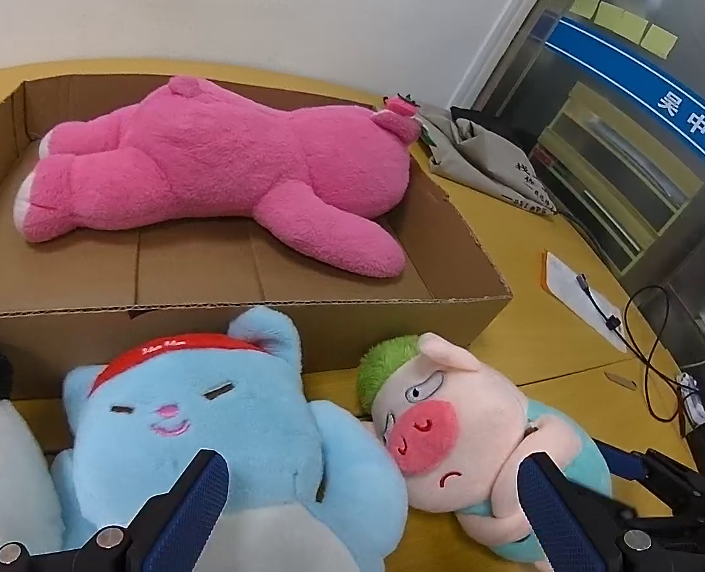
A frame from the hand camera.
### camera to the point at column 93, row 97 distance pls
Its depth is about 33 cm.

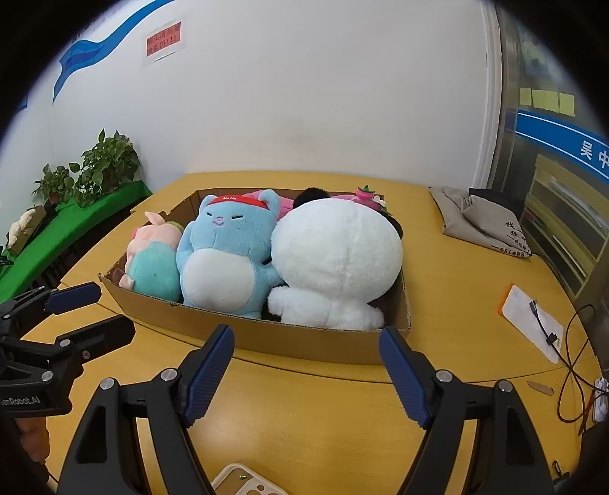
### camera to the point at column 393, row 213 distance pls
Its depth is about 61 cm.

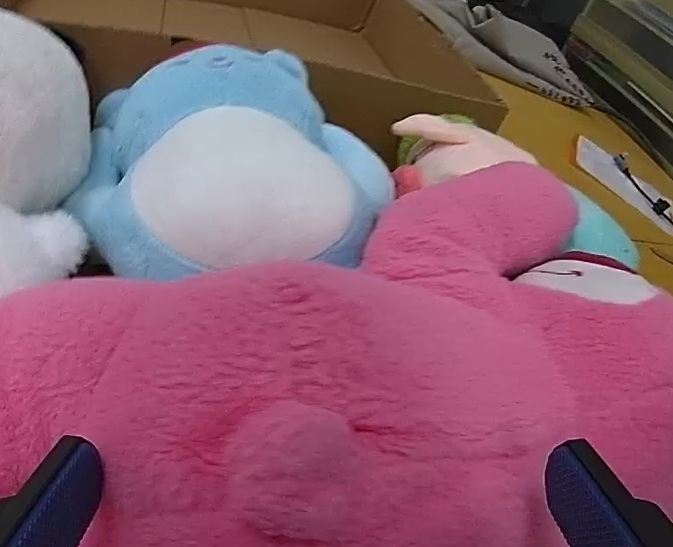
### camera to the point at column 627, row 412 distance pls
Its depth is about 16 cm.

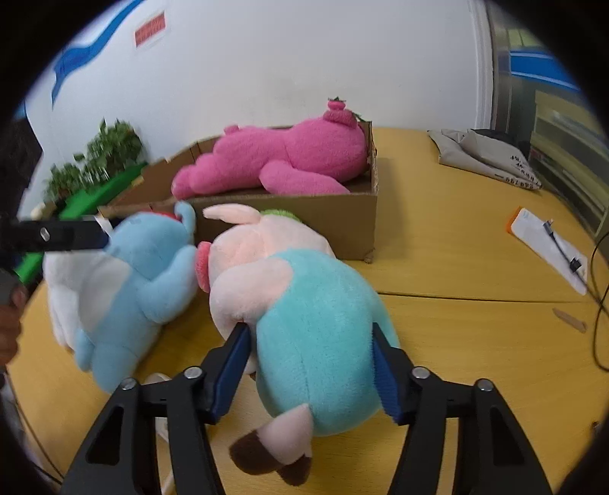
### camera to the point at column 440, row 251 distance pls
Its depth is about 25 cm.

